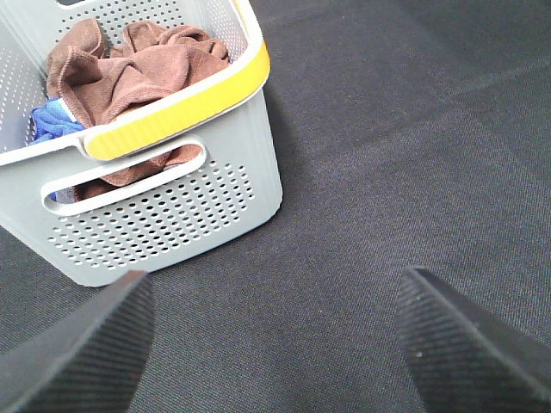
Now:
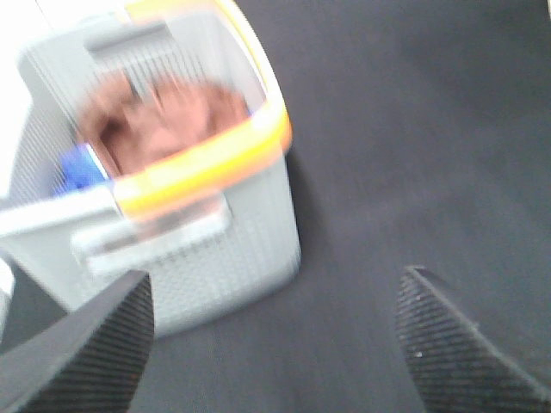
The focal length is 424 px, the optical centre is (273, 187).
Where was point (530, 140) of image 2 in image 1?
[520, 81]
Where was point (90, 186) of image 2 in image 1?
[62, 136]
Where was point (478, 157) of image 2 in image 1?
[466, 99]
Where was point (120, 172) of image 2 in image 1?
[93, 123]
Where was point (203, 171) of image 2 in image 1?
[176, 113]
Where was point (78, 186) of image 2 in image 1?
[51, 138]
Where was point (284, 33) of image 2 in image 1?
out of view
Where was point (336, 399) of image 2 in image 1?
[320, 342]
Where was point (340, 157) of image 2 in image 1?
[325, 103]
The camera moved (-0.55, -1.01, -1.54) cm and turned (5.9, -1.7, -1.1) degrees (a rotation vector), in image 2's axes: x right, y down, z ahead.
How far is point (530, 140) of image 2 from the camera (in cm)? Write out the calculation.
Match in image 1: (520, 81)
Lens distortion: small
Without the rotation = (520, 81) rotated by (-5.9, 1.7, 1.1) degrees = (534, 130)
Disparity in y = 130 - 140 = -10 px
Pixels from centre = 130 - 187 = -57 px
Depth = (focal length * move down - pixels from centre * move ahead) / disparity = (424 * (-1.01) - (-57) * (-1.54)) / (-10) = (-428.24 - 87.78) / (-10) = -516.02 / (-10) = 51.6 cm
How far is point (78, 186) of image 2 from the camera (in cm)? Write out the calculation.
Match in image 1: (51, 138)
Lens distortion: small
Without the rotation = (51, 138) rotated by (-5.9, 1.7, 1.1) degrees = (69, 178)
Disparity in x = 69 - 78 = -9 px, too small to triangulate
Estimated depth ≈ 49.9 cm
